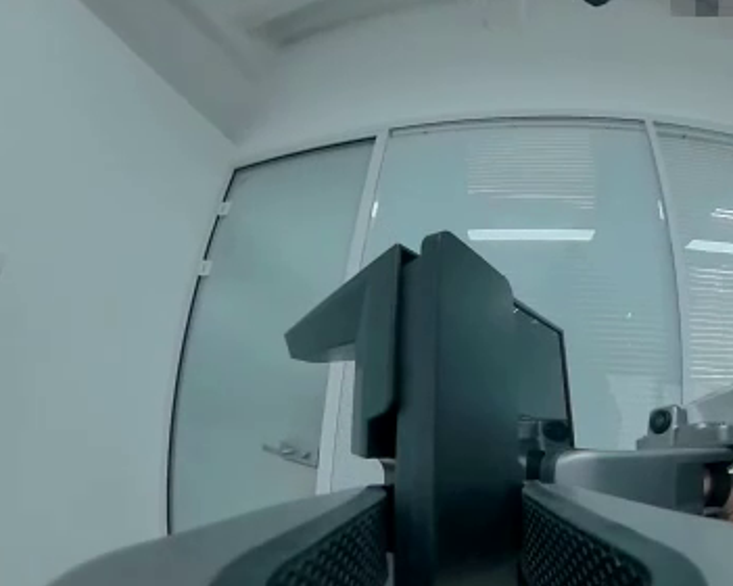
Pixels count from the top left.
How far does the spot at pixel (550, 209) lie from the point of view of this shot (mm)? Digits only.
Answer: 926
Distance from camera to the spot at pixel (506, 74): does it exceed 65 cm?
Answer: yep
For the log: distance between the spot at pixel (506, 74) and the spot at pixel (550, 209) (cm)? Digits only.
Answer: 75.1
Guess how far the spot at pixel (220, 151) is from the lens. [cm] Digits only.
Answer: 171.1
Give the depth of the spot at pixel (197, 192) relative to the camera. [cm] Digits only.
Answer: 161.0
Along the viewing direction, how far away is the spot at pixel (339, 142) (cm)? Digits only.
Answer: 144.0
